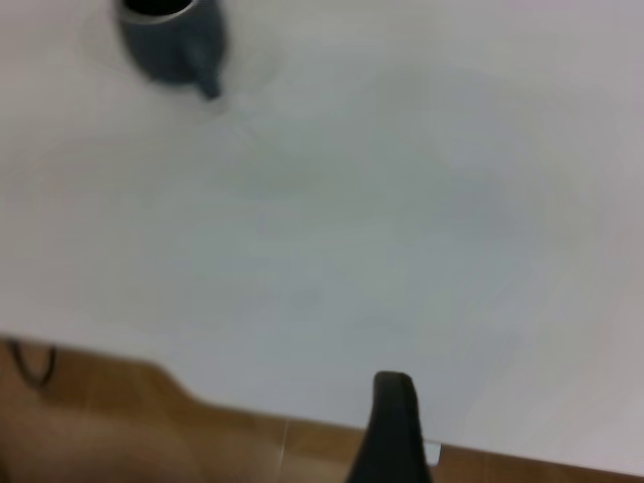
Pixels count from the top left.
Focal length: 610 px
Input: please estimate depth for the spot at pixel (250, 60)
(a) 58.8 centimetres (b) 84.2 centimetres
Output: a
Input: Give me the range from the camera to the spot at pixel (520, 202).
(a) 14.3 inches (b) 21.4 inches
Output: b
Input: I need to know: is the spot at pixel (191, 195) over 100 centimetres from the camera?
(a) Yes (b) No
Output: b
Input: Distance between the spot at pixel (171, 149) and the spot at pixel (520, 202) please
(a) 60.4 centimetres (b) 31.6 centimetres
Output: b
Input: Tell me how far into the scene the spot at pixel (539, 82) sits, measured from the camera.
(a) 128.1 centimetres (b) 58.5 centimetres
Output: b
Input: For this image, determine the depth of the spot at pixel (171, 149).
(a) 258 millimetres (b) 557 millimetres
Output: b
